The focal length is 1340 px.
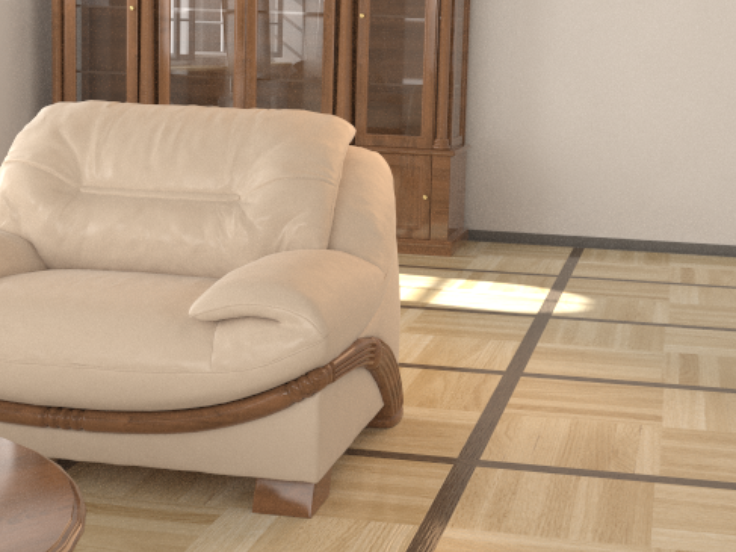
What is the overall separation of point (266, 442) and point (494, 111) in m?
4.54

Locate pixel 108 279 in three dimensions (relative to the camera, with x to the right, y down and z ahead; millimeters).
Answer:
(-659, 6, 3454)

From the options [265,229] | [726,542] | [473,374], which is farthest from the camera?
[473,374]

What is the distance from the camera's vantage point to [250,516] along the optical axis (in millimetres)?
3161

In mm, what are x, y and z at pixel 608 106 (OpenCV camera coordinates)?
(1318, -928, 7264)

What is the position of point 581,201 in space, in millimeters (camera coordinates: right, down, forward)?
(1184, -411, 7382)

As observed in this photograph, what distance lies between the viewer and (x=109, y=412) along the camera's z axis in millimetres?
3234

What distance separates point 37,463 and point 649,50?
553 centimetres

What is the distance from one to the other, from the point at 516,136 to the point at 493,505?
4.39 meters

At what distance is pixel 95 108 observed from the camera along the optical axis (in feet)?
12.9

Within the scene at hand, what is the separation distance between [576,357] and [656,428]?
0.89m

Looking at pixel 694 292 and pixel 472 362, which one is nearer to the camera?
pixel 472 362

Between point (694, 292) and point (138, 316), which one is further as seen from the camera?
point (694, 292)

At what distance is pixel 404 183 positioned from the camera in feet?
22.9

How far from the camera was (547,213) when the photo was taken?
744 cm

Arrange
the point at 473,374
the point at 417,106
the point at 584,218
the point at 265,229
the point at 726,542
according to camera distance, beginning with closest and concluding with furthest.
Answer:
the point at 726,542 < the point at 265,229 < the point at 473,374 < the point at 417,106 < the point at 584,218

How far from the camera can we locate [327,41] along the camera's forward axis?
699cm

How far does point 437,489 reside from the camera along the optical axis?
337 cm

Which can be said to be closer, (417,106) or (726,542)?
(726,542)

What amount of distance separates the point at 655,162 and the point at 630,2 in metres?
0.88

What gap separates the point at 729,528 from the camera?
10.3ft

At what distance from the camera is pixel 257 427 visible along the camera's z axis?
3.16 meters

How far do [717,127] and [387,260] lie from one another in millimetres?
3966
